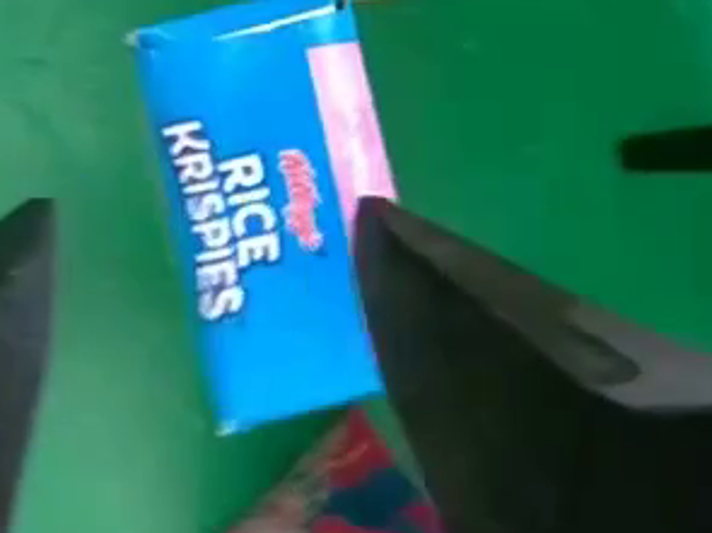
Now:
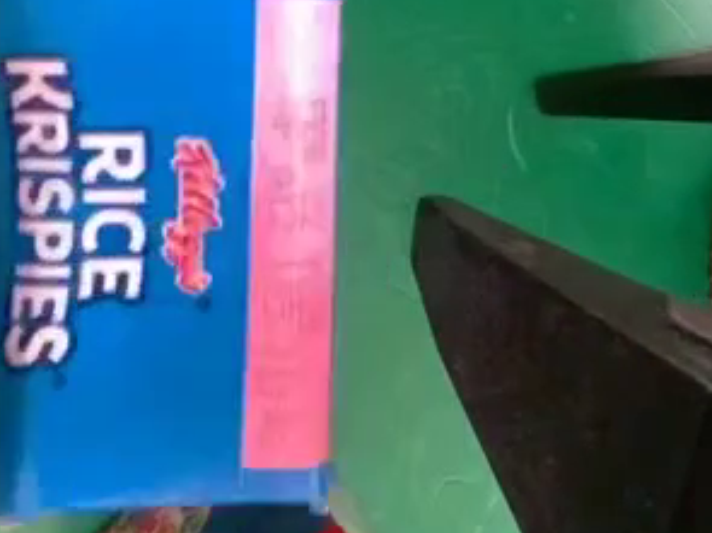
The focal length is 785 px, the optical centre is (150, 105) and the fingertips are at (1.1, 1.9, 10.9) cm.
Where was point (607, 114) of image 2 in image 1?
[684, 170]
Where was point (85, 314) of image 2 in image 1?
[247, 277]
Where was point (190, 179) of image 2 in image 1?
[294, 176]
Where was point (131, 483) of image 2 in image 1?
[302, 390]
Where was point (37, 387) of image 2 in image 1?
[226, 330]
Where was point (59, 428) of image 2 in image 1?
[247, 358]
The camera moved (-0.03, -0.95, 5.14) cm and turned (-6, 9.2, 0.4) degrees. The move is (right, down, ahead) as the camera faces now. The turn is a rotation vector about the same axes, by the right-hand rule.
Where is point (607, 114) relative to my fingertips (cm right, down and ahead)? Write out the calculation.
Same point in image 1: (684, 170)
Lens distortion: small
Corrected for the turn = (684, 170) rotated by (6, -9.2, -0.4) degrees = (515, 82)
Parallax in x = 515 − 607 = -92 px
Pixels from centre = 515 − 150 = 365 px
Depth = (focal length × move right − pixels from centre × move ahead) / parallax = (785 × (-0.03) − 365 × 5.14) / (-92) = (-23.55 − 1876.1) / (-92) = -1899.65 / (-92) = 20.6 cm
Right of the camera ≈ 12.1 cm
Down from the camera ≈ 0.2 cm
From the fingertips = (right, down, depth) − fingertips = (12.1, 0.2, 20.6) − (1.1, 1.9, 10.9) = (11.0, -1.7, 9.7) cm
Between the fingers? no
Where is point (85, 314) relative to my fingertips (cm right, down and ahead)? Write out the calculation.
Same point in image 1: (247, 277)
Lens distortion: small
Corrected for the turn = (247, 277) rotated by (6, -9.2, -0.4) degrees = (121, 191)
Parallax in y = 191 − 314 = -123 px
Pixels from centre = 191 − 105 = 86 px
Depth = (focal length × move down − pixels from centre × move ahead) / parallax = (785 × (-0.95) − 86 × 5.14) / (-123) = (-745.75 − 442.04) / (-123) = -1187.79 / (-123) = 9.7 cm
Right of the camera = (x − centre x) × depth / focal length = (85 − 150) × 9.7 / 785 = -0.8 cm
Down from the camera = (y − centre y) × depth / focal length = (314 − 105) × 9.7 / 785 = 2.6 cm
From the fingertips = (right, down, depth) − fingertips = (-0.8, 2.6, 9.7) − (1.1, 1.9, 10.9) = (-1.9, 0.7, -1.2) cm
Between the fingers? yes
